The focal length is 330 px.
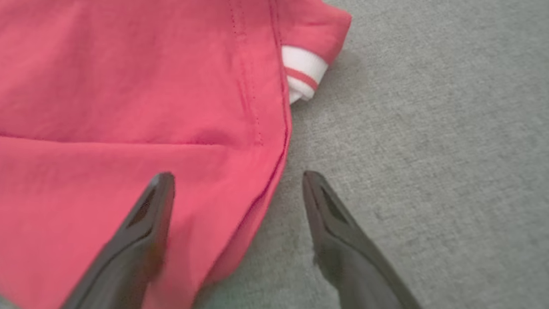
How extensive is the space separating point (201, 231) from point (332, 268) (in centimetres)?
4.2

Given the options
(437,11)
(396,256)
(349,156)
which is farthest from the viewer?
(437,11)

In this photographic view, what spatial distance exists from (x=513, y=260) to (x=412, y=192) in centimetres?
3.8

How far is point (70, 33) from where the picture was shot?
0.126 m

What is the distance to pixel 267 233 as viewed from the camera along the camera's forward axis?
11.7 centimetres

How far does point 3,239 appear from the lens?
97mm

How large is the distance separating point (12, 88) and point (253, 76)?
98 millimetres

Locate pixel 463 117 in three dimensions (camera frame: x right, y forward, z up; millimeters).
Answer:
(80, 147, 16)

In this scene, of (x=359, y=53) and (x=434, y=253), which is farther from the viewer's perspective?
(x=359, y=53)

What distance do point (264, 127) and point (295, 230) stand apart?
4.1 cm

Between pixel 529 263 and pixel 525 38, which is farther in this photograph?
pixel 525 38

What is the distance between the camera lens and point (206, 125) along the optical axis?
13.3 centimetres

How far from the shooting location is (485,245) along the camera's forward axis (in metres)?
0.118

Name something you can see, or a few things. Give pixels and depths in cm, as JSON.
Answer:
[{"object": "garment", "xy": [95, 68], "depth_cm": 13.0}]

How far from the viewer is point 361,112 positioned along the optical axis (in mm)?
148

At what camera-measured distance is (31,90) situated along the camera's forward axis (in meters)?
0.120

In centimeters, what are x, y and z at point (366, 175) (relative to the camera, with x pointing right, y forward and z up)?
(3.5, 13.0, -0.8)

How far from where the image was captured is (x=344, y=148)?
137mm
